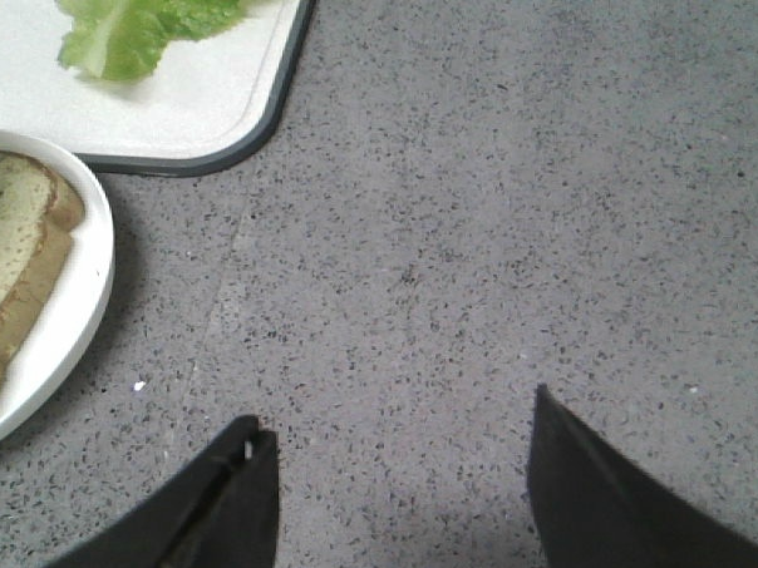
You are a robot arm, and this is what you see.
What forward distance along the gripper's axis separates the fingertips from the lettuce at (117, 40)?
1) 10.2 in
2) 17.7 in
1

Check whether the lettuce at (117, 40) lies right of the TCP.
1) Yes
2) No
2

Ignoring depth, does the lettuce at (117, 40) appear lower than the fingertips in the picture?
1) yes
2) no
2

